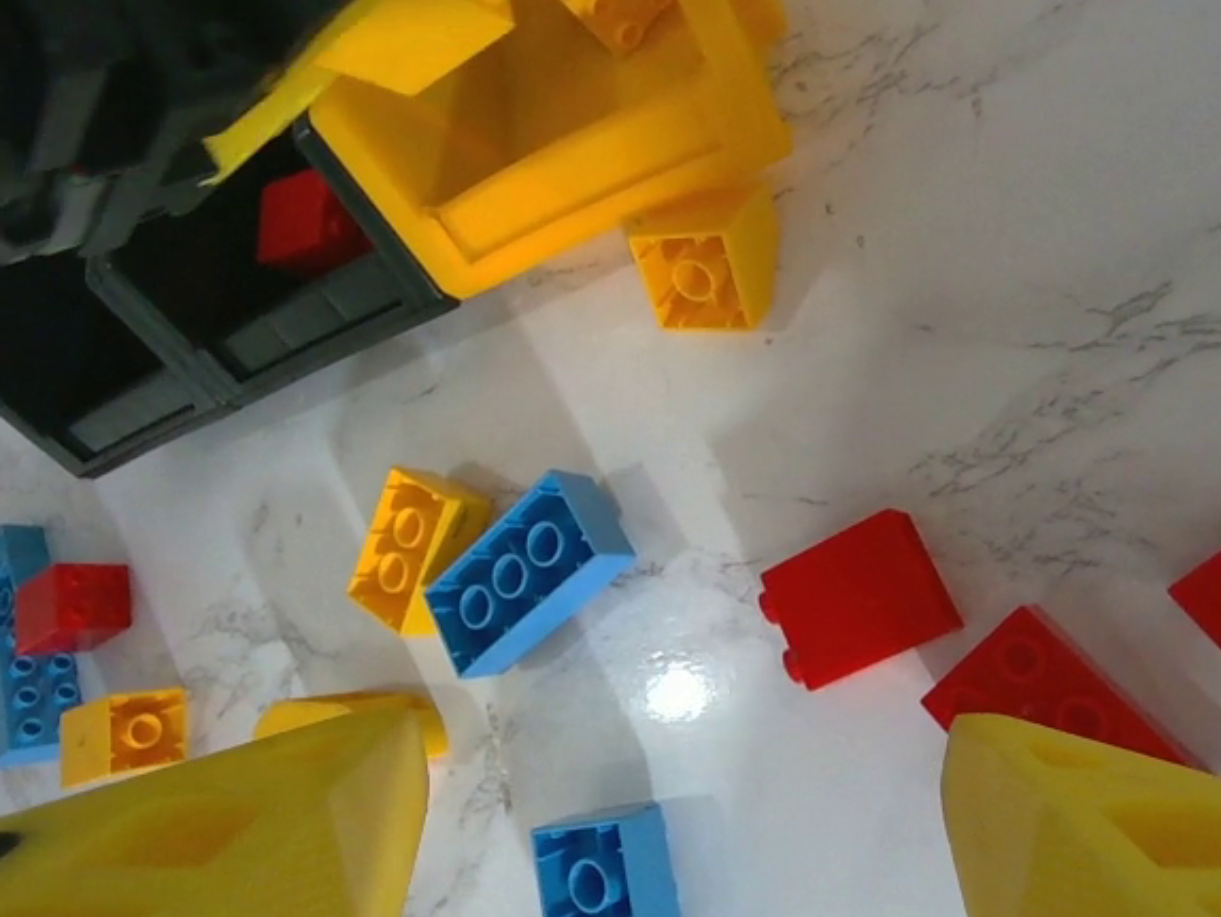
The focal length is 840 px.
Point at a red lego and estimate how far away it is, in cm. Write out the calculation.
Pixel: (862, 596)
Edges: (786, 636), (933, 563)
Apparent span = √((933 - 786)² + (636 - 563)²) = 164 px
Real span ≈ 4.0 cm
Distance from the camera = focal length · real span / apparent span = 840 · 4.0 / 164 = 20.5 cm
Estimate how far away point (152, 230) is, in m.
0.306
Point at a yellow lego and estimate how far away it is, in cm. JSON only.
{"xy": [115, 735], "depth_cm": 34.0}
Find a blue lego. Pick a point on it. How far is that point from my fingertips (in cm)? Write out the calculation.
Where the fingertips would meet: at (685, 755), depth ≈ 9.3 cm
Blue lego: at (556, 552), depth ≈ 25.3 cm
Forward = object depth - fingertip depth = 25.3 - 9.3 = 16.0 cm
Right of the fingertips ≈ -3.8 cm
Down from the fingertips ≈ 0.0 cm
Distance = √(forward² + right² + down²) = √(16.0² + (-3.8)² + 0.0²) = 16.4 cm
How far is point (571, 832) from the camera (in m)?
0.231
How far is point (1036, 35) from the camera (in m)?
0.214
